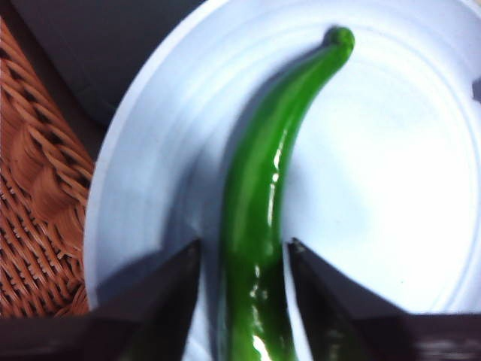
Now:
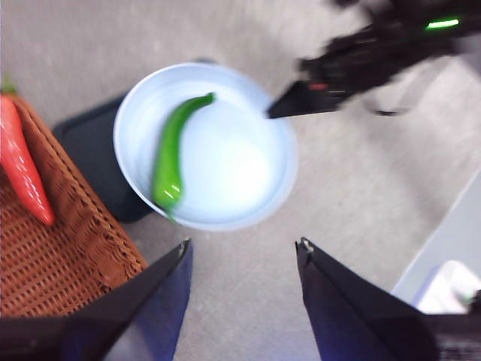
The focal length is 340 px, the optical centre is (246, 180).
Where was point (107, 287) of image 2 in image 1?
[74, 256]
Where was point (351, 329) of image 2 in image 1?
on the gripper
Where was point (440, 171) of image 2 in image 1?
out of view
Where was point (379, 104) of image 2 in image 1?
out of view
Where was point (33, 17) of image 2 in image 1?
out of view
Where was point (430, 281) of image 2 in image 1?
out of view
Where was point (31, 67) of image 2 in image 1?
out of view
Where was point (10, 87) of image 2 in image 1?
out of view
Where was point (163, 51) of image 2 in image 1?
out of view
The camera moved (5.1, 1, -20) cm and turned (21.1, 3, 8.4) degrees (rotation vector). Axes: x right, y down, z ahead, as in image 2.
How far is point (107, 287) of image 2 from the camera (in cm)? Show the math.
Match in image 1: (74, 256)
Lens distortion: small
Corrected for the turn = (74, 256) rotated by (-21.1, -3, -8.4) degrees = (41, 446)
Shift in y = 446 - 287 = 159 px
Pixels from centre = 446 - 180 = 266 px
Depth = (focal length × move down - pixels from centre × move ahead) / shift = (340 × 1 - 266 × (-20)) / 159 = (340 - (-5320)) / 159 = 5660 / 159 = 35.6 cm
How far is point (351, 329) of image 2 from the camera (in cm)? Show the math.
Match in image 1: it moves with the camera, so can't triangulate
Depth ≈ 8.2 cm
